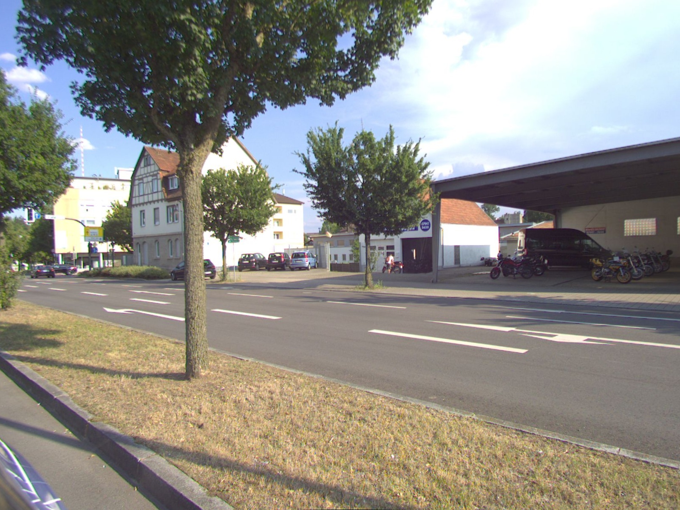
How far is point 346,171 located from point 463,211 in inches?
837

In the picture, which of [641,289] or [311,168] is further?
[311,168]

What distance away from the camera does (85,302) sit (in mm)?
16319

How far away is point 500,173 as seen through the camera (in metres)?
18.4

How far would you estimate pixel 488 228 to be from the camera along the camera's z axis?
1500 inches

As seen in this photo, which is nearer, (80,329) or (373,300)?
(80,329)

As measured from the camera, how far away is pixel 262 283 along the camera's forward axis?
26.1 m

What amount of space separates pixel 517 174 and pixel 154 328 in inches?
598

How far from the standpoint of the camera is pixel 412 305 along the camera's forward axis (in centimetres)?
1298

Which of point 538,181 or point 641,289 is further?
point 538,181

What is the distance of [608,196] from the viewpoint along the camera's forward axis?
84.4ft

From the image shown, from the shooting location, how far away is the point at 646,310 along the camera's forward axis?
1066 centimetres

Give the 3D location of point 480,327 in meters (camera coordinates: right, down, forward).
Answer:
(2.89, 1.45, 8.62)

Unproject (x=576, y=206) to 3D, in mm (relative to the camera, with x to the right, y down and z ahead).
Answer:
(17294, -3467, 30425)

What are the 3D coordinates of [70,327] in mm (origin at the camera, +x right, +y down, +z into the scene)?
(-5492, 1450, 8856)

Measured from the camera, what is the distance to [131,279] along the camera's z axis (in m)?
35.7

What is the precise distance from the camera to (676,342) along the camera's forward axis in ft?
22.0

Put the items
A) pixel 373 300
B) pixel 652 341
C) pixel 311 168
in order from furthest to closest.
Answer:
pixel 311 168 → pixel 373 300 → pixel 652 341

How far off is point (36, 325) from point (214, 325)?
3641 millimetres

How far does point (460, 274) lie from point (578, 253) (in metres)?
7.43

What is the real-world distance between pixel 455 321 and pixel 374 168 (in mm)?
9607

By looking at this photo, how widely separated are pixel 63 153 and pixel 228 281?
1486cm

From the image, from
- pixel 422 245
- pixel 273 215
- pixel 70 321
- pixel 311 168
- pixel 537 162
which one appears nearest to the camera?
pixel 70 321
